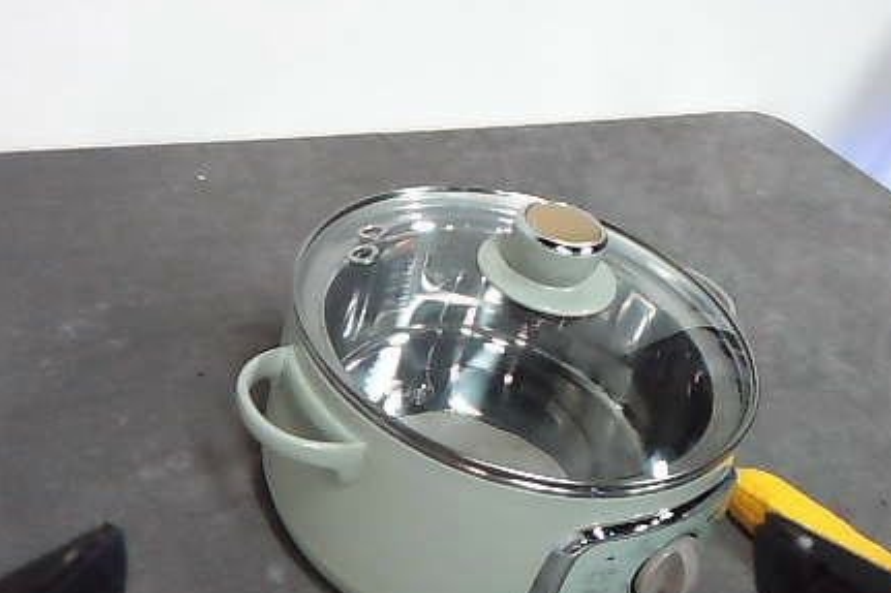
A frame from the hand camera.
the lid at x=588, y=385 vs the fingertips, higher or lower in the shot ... higher
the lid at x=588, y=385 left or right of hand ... right
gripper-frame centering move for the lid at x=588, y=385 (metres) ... right: 0.088, then down: 0.138
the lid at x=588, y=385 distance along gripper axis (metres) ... 0.406
